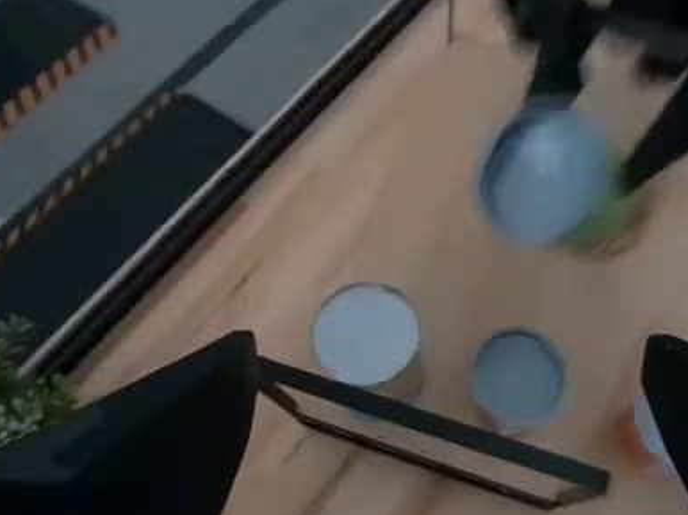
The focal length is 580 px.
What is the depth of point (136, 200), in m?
1.62
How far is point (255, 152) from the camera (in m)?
0.57
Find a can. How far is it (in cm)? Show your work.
Location: (364, 332)
Opposite edges: (314, 343), (419, 343)
Apparent size = 419 - 314 = 105 px
True size ~ 6.3 cm
Distance = focal length * true size / apparent size = 580 * 6.3 / 105 = 34.8 cm
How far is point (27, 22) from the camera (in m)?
1.99
